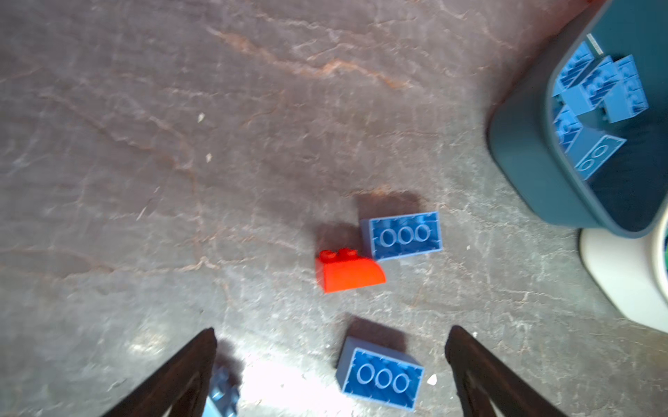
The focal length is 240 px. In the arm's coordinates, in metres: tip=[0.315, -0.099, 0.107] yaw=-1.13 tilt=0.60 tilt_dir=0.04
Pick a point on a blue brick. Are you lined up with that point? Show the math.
Blue brick: at (379, 375)
Where the gripper would land if lowered straight down: (297, 284)
Offset right in the picture ≈ 0.065 m
Offset up in the picture ≈ -0.069 m
Picture right, in the arm's axes = (cos(yaw), sin(yaw)) = (cos(-1.13), sin(-1.13)) = (0.427, -0.904)
Picture up, in the arm's axes = (-sin(yaw), cos(yaw)) = (0.904, 0.427)
Move = offset right × picture right + offset up × picture up = 0.065 × (0.427, -0.904) + (-0.069) × (0.904, 0.427) = (-0.035, -0.088) m
Goal = tip + move = (0.315, -0.099) + (-0.035, -0.088) = (0.280, -0.187) m
Distance to move = √((-0.035)² + (-0.088)²) = 0.095 m
Lined up (within 0.02 m)? 0.095 ≥ 0.02, so no
